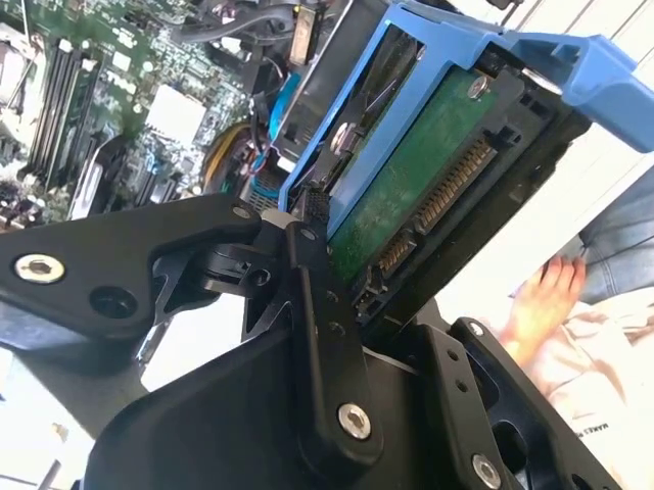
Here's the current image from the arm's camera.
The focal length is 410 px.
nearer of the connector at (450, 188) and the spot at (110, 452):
The spot at (110, 452)
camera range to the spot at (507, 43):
8.8 cm
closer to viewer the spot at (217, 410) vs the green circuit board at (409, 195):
The spot at (217, 410)
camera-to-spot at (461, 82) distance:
9.8 cm
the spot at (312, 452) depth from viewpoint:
6.0 cm
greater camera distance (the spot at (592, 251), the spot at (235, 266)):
The spot at (592, 251)
